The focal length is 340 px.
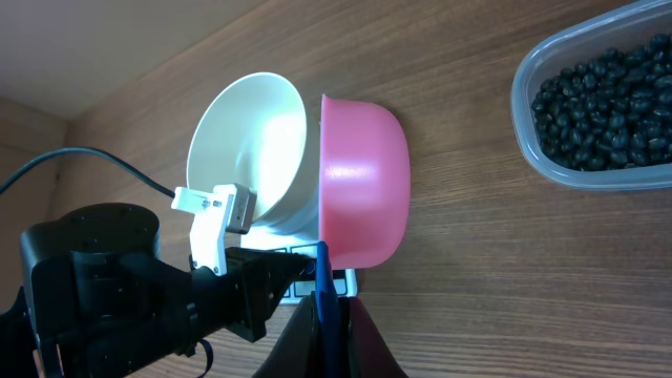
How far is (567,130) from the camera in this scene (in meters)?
0.241

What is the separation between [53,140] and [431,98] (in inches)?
38.58

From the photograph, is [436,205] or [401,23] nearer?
[436,205]

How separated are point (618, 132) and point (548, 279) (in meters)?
0.122

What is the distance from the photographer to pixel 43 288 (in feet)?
0.600

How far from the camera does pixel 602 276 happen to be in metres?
0.254

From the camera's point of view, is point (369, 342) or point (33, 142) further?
point (33, 142)

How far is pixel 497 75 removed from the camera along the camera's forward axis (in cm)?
33.1

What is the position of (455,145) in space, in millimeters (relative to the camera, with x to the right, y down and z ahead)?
(122, -43, 338)

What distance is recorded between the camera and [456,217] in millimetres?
321

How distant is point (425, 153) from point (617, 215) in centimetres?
16.4

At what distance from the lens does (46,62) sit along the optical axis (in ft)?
2.268

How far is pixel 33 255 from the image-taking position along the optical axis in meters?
0.180

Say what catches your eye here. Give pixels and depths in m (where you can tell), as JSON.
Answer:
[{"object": "clear tub", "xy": [588, 175]}, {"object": "scale", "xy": [260, 239], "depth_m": 0.410}, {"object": "pink scoop", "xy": [361, 180]}, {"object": "white bowl", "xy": [247, 147], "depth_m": 0.423}, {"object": "wooden worktop", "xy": [474, 274], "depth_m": 0.301}]

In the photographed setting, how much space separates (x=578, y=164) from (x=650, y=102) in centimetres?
5.5

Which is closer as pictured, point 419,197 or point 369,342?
point 369,342

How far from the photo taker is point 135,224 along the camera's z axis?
8.59 inches

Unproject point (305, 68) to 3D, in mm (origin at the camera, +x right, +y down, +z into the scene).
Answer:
(-38, -167, 475)
